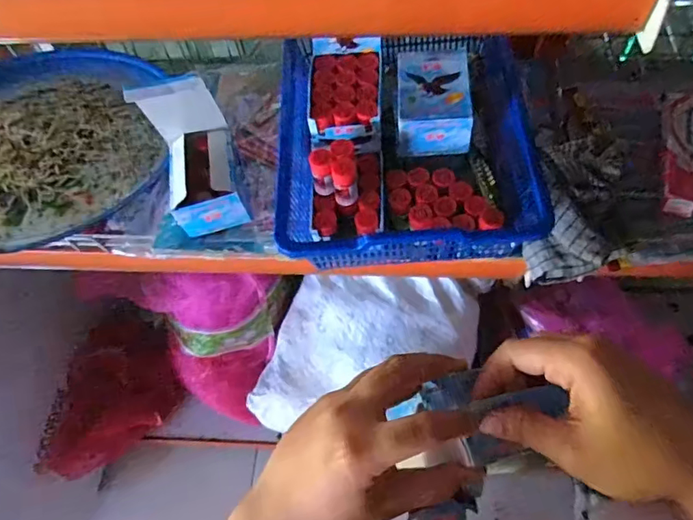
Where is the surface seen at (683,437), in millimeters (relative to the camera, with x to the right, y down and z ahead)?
(719, 378, 1034)

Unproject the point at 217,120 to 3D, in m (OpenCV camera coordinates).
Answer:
(-0.147, -0.160, 0.581)

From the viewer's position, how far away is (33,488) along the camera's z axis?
42.44 inches

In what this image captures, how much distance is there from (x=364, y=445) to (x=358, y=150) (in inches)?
14.30

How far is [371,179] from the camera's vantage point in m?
0.536

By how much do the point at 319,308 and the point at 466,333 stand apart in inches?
11.42

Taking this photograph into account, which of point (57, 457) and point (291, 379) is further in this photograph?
point (57, 457)

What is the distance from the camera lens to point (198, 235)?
0.579 metres

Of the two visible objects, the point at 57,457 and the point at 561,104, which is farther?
the point at 57,457

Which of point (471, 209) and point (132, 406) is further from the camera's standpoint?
point (132, 406)

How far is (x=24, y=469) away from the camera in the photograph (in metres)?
1.051

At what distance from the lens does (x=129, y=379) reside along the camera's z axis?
122.2 cm

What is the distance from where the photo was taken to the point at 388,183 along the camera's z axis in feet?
1.764

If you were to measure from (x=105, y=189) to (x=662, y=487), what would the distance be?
0.659 meters

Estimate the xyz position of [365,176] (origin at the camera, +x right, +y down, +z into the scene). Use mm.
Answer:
(21, -89, 536)

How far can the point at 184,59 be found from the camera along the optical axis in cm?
80.8

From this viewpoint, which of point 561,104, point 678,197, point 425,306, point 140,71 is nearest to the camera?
point 678,197

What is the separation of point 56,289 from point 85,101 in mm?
468

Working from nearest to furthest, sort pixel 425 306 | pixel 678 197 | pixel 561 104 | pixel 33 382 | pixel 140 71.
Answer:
1. pixel 678 197
2. pixel 561 104
3. pixel 140 71
4. pixel 425 306
5. pixel 33 382

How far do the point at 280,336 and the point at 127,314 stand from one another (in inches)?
15.69

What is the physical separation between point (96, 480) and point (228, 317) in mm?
597

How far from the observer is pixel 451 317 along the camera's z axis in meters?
0.928

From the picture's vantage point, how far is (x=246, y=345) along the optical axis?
1031 mm
